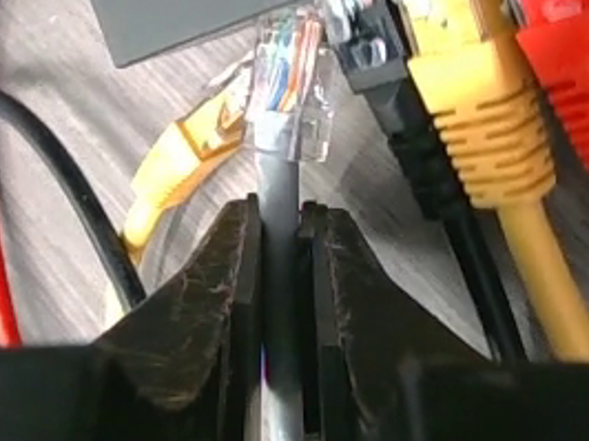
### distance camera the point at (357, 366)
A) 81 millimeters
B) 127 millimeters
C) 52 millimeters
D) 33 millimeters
A)

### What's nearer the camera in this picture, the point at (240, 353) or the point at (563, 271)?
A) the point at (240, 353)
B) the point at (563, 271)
A)

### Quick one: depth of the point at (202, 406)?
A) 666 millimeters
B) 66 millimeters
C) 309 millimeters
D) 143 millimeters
B)

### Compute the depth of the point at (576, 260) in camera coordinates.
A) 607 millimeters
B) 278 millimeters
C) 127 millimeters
C)

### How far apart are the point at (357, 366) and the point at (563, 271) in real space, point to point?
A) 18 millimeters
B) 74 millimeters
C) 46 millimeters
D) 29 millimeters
C)

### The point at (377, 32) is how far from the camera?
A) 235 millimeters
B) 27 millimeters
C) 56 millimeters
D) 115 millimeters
D)

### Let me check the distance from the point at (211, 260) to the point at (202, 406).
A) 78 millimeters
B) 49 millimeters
B)

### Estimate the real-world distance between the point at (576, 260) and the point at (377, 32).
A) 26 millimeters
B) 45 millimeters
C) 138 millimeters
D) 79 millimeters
B)

